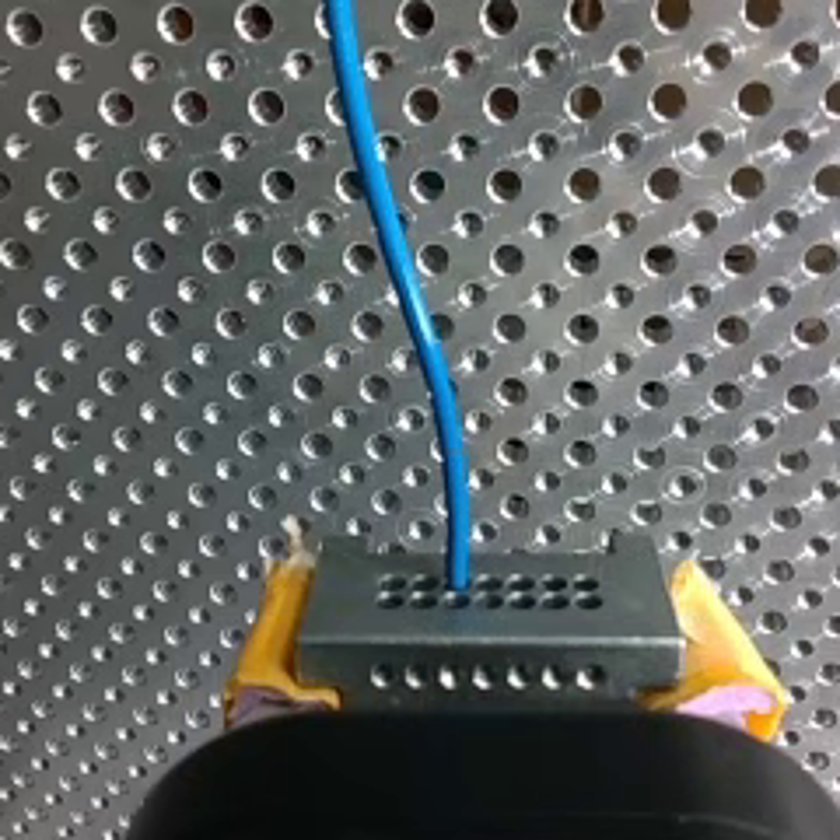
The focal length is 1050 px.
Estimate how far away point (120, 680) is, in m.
0.385
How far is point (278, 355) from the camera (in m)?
0.310
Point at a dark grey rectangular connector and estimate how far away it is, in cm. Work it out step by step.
Position in the image: (558, 635)
Endpoints: (302, 624), (673, 620)
Apparent span = sqrt((673 - 302)^2 + (624 - 620)^2) = 371 px
Actual span ≈ 4.2 cm
Depth = focal length * actual span / apparent span = 1050 * 4.2 / 371 = 11.9 cm
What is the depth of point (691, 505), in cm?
31.4
